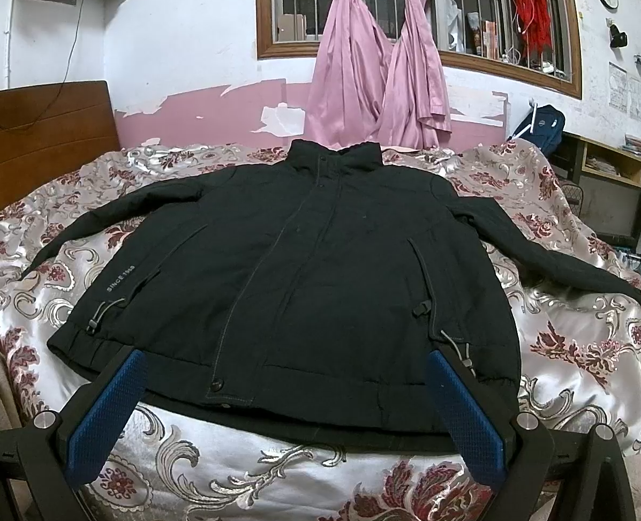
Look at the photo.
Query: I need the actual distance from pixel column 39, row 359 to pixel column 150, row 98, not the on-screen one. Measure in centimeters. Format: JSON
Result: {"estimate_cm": 162}
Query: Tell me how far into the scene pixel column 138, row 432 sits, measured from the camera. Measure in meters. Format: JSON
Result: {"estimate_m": 0.23}
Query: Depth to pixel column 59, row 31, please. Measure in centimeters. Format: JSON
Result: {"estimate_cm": 89}
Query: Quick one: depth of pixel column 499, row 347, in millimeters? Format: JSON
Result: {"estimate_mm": 234}
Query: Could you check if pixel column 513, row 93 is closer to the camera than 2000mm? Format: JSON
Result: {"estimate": true}
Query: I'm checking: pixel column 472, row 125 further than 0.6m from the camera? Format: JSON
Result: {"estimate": true}
